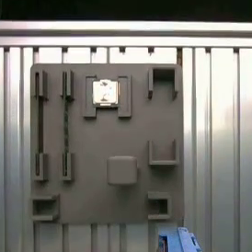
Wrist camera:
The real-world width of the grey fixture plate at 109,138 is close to 7.9 inches.
